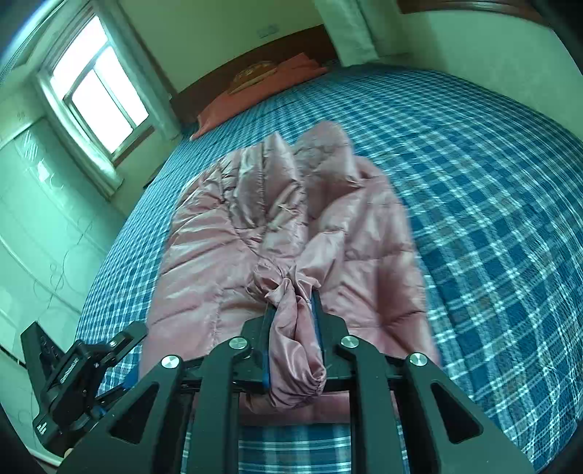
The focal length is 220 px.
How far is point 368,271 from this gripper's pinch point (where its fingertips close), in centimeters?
7.0

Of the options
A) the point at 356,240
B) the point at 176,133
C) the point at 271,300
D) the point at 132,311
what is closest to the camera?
the point at 271,300

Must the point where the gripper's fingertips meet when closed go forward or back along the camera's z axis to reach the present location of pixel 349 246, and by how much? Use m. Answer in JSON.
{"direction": "forward", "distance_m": 0.048}

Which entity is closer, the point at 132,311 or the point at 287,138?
the point at 132,311

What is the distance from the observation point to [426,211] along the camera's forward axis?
222mm

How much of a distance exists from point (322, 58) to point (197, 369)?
1859mm

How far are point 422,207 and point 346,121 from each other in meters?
0.326

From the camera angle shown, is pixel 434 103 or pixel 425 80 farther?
pixel 425 80

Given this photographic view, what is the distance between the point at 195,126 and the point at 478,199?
6.578 feet

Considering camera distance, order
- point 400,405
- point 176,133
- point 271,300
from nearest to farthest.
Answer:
point 400,405 → point 271,300 → point 176,133

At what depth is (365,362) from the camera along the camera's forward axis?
6.4 cm

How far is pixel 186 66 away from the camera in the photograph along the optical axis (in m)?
1.308

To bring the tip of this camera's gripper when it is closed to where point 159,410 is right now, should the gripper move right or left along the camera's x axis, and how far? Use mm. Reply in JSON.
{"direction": "left", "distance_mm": 38}

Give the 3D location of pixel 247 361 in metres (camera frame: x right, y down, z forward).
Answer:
(-0.017, 0.041, 0.070)

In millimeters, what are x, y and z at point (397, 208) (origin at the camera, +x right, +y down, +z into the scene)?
(96, -34, 193)

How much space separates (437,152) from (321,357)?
33.6 cm

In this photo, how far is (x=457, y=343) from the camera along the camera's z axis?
5.43 inches

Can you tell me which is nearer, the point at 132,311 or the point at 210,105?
the point at 132,311

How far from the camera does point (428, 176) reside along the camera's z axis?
250 millimetres

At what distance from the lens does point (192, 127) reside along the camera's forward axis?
5.367 feet

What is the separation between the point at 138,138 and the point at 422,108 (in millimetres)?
2411

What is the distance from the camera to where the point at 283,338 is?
3.15 inches

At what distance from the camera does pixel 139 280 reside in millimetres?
373

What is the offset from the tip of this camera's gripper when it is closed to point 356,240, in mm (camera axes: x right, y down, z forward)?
(49, -40, 49)

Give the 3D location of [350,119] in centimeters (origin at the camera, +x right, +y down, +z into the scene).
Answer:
(13.0, -29.1, 45.3)

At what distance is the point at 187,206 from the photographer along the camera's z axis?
238 millimetres

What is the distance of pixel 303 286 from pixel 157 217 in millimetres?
598
